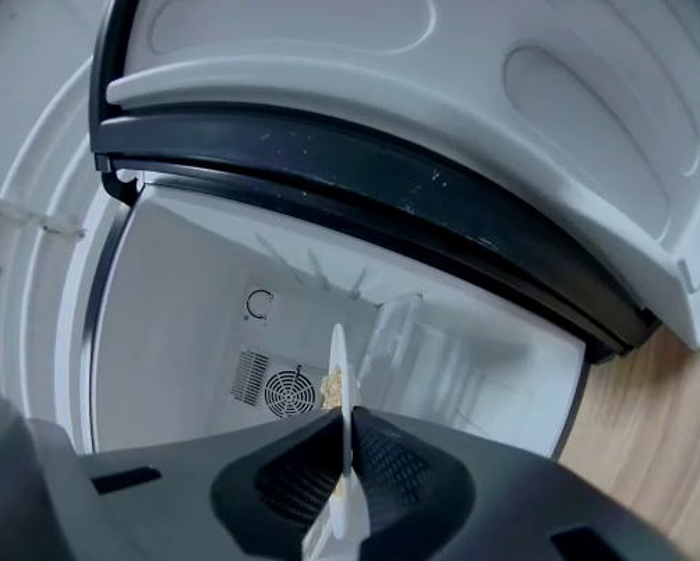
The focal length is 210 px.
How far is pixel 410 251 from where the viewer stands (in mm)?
128

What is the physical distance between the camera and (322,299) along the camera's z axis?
323mm

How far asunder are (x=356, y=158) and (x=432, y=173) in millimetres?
28

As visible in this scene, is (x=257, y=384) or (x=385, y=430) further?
(x=257, y=384)

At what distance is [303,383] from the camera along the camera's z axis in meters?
0.299

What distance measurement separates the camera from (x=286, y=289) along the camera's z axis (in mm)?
324

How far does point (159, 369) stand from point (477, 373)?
40.9cm

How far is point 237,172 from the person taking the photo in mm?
89

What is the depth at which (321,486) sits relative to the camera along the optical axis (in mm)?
71

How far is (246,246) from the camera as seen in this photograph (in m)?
0.179

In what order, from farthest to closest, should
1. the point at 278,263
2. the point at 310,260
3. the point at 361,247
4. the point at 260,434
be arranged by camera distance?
the point at 278,263 > the point at 310,260 > the point at 361,247 > the point at 260,434

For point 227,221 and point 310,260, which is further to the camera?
point 310,260

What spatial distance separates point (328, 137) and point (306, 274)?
6.76 inches

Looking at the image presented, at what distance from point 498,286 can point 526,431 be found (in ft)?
0.564

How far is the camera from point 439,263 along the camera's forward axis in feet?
0.414

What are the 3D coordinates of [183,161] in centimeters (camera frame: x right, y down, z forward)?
(-8.2, -6.1, 8.3)

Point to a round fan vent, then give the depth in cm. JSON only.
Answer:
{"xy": [283, 391], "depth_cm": 29.3}

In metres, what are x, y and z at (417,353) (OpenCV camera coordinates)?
(0.110, 0.118, 0.319)
